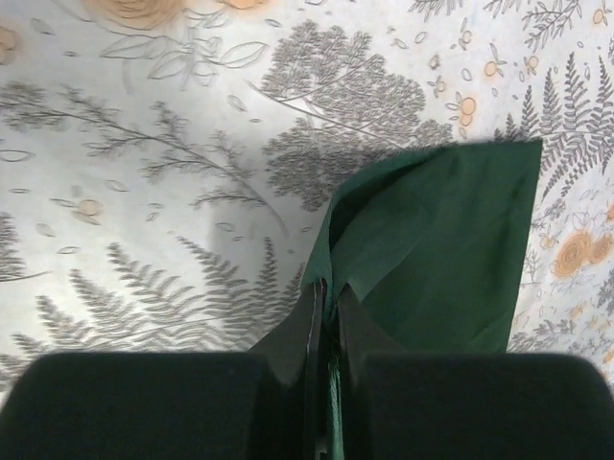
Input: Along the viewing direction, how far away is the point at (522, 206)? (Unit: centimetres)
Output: Approx. 28.3 cm
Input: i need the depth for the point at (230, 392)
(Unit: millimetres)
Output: Approx. 33 mm
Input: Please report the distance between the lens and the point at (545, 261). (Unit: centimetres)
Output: Approx. 32.7 cm
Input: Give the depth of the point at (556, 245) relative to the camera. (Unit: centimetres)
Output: Approx. 32.4 cm
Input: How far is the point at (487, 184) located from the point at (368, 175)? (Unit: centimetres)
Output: Approx. 9.3 cm
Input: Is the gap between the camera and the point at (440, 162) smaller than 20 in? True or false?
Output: True
